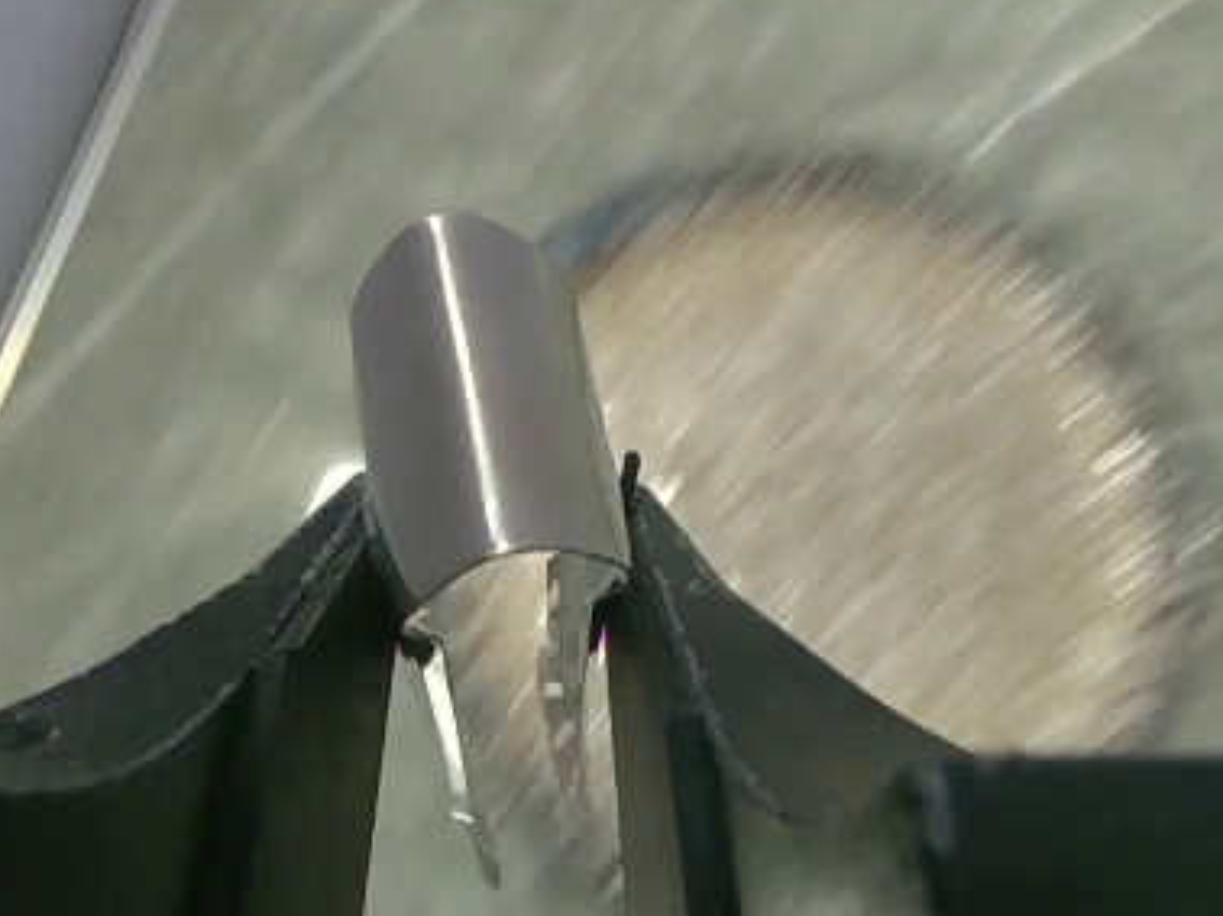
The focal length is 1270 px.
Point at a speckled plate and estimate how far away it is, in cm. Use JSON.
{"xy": [888, 412], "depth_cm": 45.7}
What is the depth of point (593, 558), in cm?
11.9
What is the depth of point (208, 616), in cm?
9.9
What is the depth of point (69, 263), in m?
0.479
